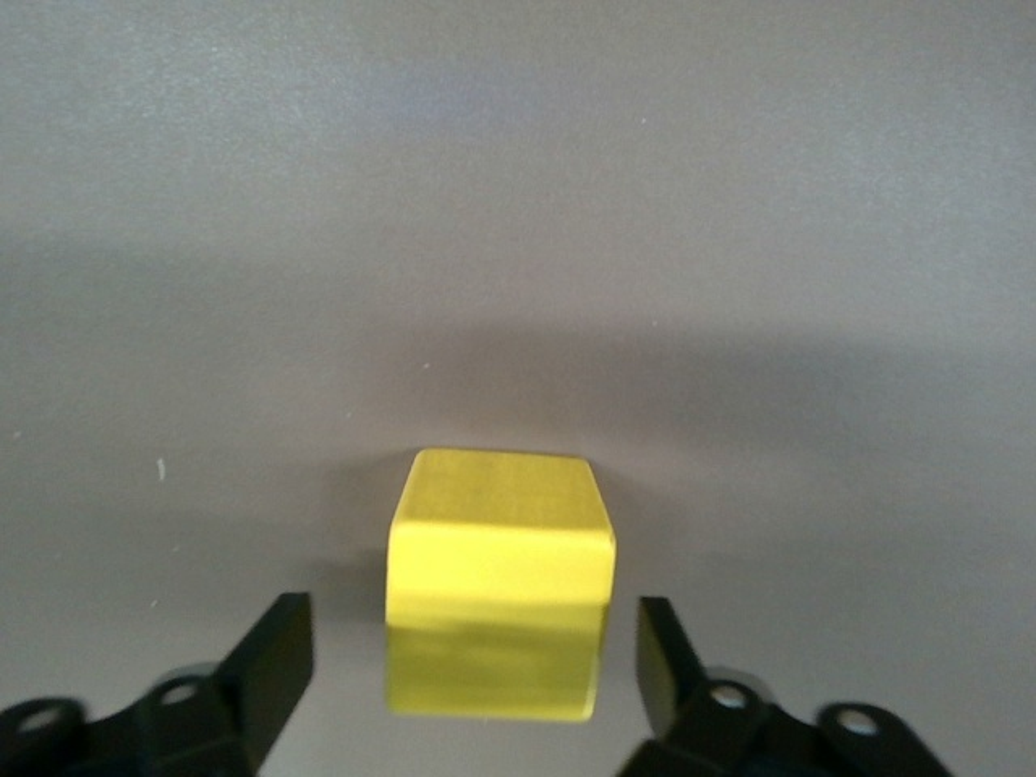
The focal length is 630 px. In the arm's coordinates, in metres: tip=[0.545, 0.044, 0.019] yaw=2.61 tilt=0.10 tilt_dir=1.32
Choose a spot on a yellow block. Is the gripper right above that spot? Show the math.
Yellow block: at (501, 557)
Going straight down, the gripper lands at: (480, 619)
Offset right in the picture ≈ 0.006 m
Offset up in the picture ≈ 0.028 m
Picture right, in the arm's axes = (cos(yaw), sin(yaw)) = (cos(2.61), sin(2.61)) = (-0.862, 0.507)
Picture up, in the arm's axes = (-sin(yaw), cos(yaw)) = (-0.507, -0.862)
Move = offset right × picture right + offset up × picture up = 0.006 × (-0.862, 0.507) + 0.028 × (-0.507, -0.862) = (-0.019, -0.021) m
Target = tip + move = (0.545, 0.044) + (-0.019, -0.021) = (0.526, 0.023) m
Length of the move = √((-0.019)² + (-0.021)²) = 0.028 m
Lined up (within 0.02 m)? 0.028 ≥ 0.02, so no
